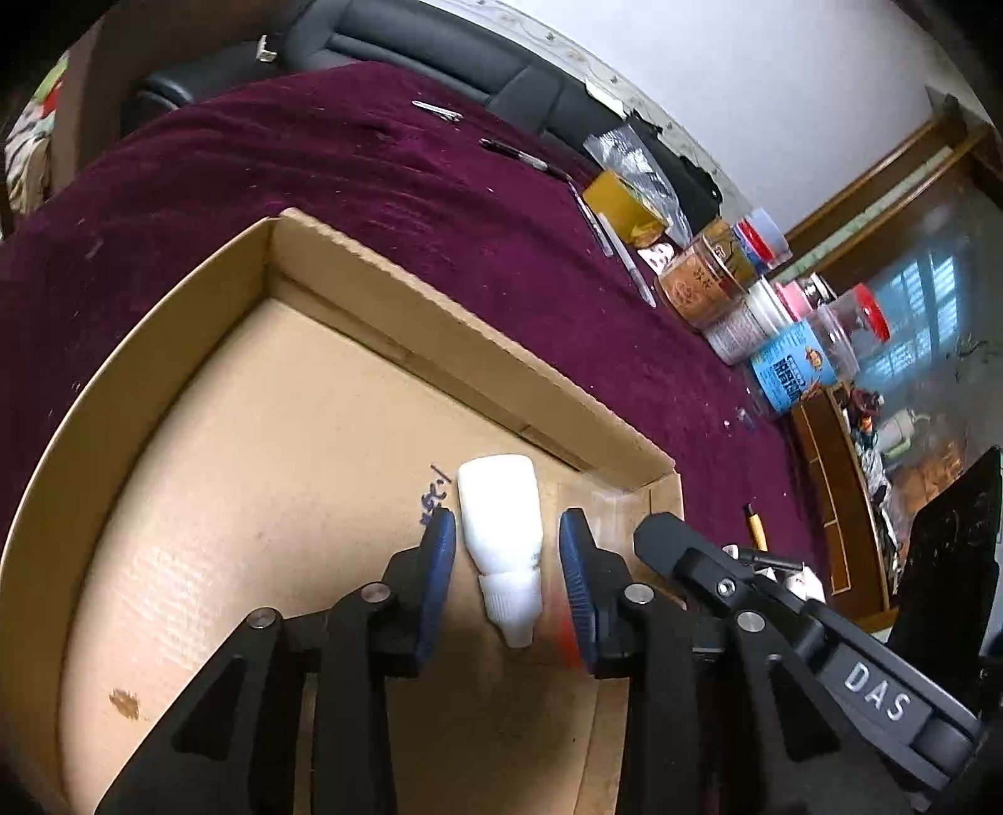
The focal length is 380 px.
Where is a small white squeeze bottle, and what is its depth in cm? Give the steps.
Position in the image: (502, 533)
Endpoints: (469, 555), (541, 548)
Apparent size = sqrt((541 - 469)^2 + (555 - 548)^2) = 72 px
True size ≈ 2.3 cm
Distance from the camera = focal length * true size / apparent size = 380 * 2.3 / 72 = 12.1 cm
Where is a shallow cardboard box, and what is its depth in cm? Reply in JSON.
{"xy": [189, 352], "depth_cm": 8.5}
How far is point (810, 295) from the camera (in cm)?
43.4
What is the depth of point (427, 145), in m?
0.246
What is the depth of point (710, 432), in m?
0.299
